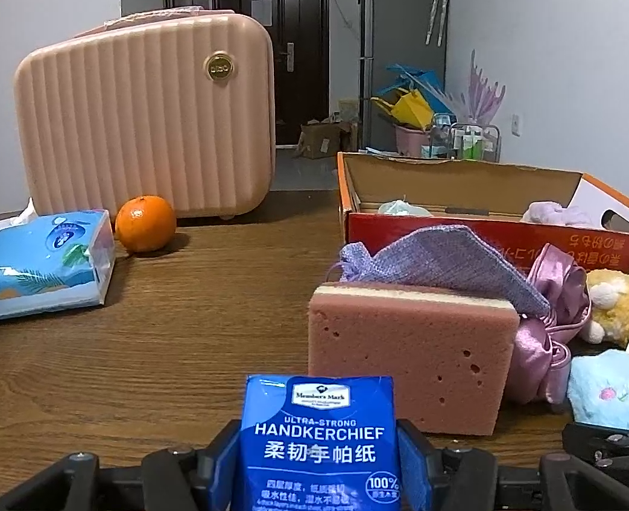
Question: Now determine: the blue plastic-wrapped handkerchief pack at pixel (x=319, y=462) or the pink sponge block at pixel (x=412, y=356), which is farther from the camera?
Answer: It would be the pink sponge block.

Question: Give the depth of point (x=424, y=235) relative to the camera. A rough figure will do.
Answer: About 21 centimeters.

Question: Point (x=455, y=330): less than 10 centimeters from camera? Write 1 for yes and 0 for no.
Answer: 0

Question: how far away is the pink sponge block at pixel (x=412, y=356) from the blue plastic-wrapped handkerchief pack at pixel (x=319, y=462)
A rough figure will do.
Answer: Close to 9 centimeters.

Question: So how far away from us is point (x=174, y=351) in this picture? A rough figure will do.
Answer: Point (x=174, y=351) sits about 29 centimeters away.

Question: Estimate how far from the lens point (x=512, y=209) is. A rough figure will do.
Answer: Its depth is about 55 centimeters.

